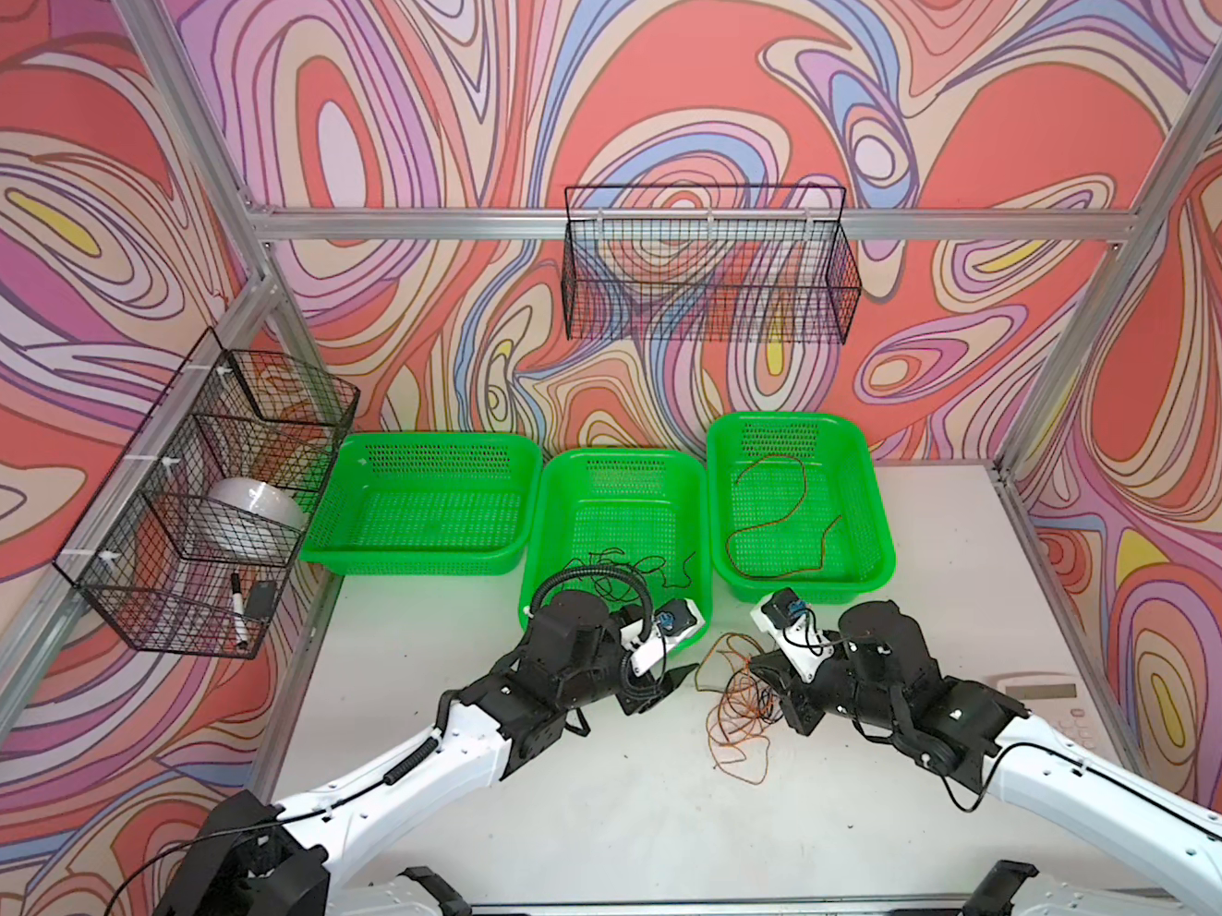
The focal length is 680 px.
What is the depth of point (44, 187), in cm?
62.4
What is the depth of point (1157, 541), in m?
0.913
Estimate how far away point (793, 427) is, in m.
1.210
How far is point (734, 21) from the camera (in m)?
0.785
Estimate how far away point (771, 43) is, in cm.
80.3
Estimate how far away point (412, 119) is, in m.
0.845
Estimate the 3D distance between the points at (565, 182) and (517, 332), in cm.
25.0
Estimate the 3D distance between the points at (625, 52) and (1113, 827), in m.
0.917
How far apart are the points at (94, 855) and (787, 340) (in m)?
1.085
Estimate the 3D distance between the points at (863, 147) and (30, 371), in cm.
94.6
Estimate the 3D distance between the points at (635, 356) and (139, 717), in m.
0.814
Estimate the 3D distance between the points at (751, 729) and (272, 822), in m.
0.599
